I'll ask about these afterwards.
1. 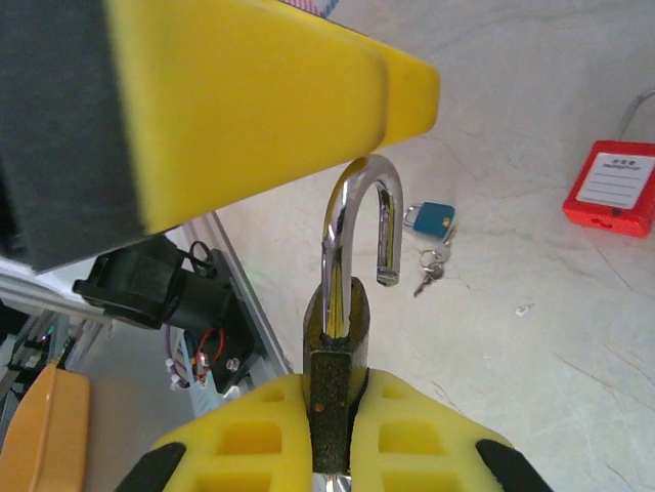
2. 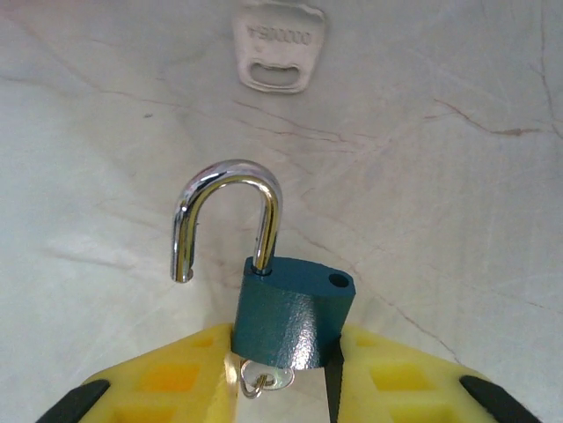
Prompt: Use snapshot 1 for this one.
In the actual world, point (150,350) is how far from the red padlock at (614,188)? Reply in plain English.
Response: The distance from point (150,350) to the red padlock at (614,188) is 56.6 cm.

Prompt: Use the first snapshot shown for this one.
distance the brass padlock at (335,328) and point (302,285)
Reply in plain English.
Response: The Euclidean distance from the brass padlock at (335,328) to point (302,285) measures 32.0 cm.

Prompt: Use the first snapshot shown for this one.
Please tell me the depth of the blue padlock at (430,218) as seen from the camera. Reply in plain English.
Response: The camera sees the blue padlock at (430,218) at a depth of 30.1 cm.

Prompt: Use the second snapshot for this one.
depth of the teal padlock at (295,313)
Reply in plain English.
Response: The range from the camera to the teal padlock at (295,313) is 7.4 cm.

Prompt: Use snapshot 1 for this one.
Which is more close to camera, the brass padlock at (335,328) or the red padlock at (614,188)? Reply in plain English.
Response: Between the brass padlock at (335,328) and the red padlock at (614,188), the lens is nearest to the brass padlock.

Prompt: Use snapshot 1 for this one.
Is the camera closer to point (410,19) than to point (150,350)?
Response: Yep.

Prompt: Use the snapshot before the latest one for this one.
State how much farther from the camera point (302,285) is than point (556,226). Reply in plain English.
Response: Relative to the camera, point (302,285) is deeper than point (556,226) by 14.6 cm.

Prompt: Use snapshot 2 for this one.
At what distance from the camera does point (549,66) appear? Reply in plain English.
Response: The distance between the lens and point (549,66) is 8.9 cm.

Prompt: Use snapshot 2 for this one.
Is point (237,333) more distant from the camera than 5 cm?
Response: Yep.

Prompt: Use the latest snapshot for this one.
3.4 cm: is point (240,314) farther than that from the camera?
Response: Yep.

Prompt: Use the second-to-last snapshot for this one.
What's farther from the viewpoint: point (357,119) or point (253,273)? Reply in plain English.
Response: Given point (357,119) and point (253,273), the farther one from the lens is point (253,273).

